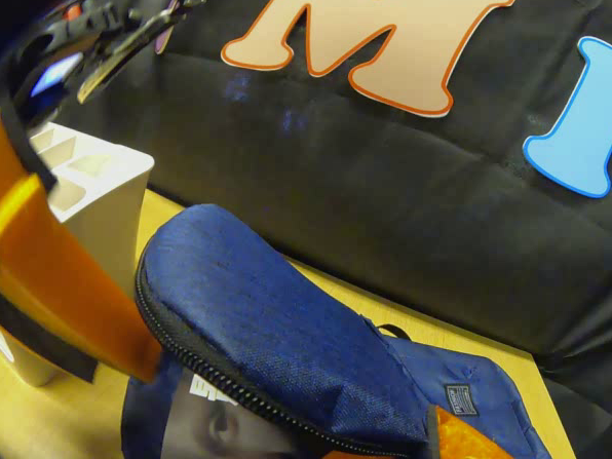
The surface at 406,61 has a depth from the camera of 39.7 cm.
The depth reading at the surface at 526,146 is 37.7 cm.
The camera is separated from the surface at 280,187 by 54.9 cm.
